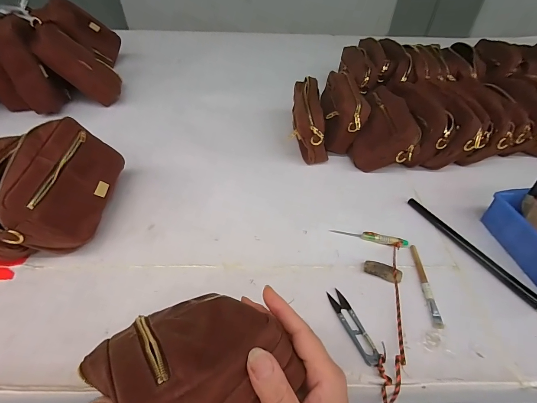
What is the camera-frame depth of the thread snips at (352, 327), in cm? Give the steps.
Opposite edges: (328, 292), (373, 366)
Physical size across the line of sight ≈ 10.9 cm
Apparent size = √((373 - 328)² + (366 - 292)²) = 87 px
Focal length ≈ 300 px
Distance from the camera = focal length · physical size / apparent size = 300 · 10.9 / 87 = 37.6 cm
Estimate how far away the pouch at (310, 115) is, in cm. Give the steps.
Opposite edges: (305, 77), (312, 164)
Physical size across the line of sight ≈ 18.6 cm
Apparent size = √((312 - 305)² + (164 - 77)²) = 87 px
Distance from the camera = focal length · physical size / apparent size = 300 · 18.6 / 87 = 64.1 cm
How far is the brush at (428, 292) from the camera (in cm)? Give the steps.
Opposite edges: (411, 245), (439, 328)
Physical size across the line of sight ≈ 12.6 cm
Apparent size = √((439 - 411)² + (328 - 245)²) = 88 px
Distance from the camera = focal length · physical size / apparent size = 300 · 12.6 / 88 = 43.0 cm
